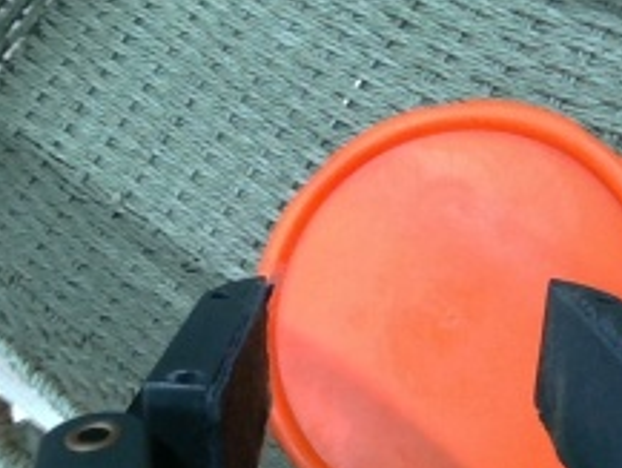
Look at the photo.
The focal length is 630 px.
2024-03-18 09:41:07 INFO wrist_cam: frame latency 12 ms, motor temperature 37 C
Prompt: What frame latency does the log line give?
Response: 12 ms

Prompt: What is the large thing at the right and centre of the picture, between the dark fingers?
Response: It is a round, orange, plate-like disc with a raised rim.

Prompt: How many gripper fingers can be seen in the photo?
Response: Two.

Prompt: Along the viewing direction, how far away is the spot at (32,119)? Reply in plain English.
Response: 33.3cm from the camera.

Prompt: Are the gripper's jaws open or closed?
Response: The gripper's jaws are open, with a wide gap between them.

